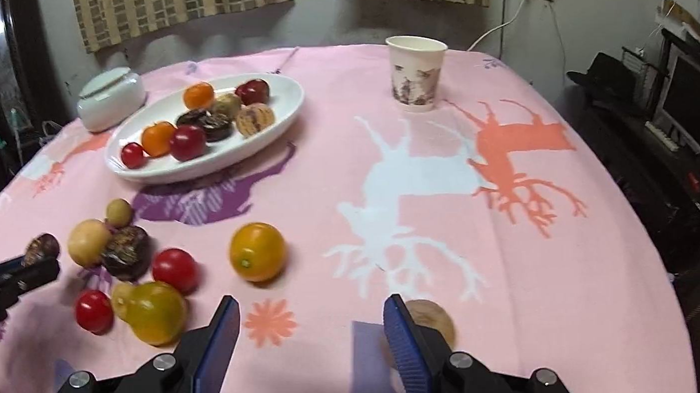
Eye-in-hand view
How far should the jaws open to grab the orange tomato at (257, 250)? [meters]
About 0.036 meters.
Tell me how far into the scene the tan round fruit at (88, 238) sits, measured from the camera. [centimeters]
21.1 centimeters from the camera.
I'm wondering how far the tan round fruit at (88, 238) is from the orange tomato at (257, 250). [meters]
Roughly 0.161 meters in a straight line.
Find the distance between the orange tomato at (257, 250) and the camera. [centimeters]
Close to 18.2 centimeters.
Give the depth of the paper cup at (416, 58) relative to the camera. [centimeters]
28.6 centimeters, roughly.
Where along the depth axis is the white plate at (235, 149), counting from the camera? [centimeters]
The camera is 25.9 centimeters from the white plate at (235, 149).
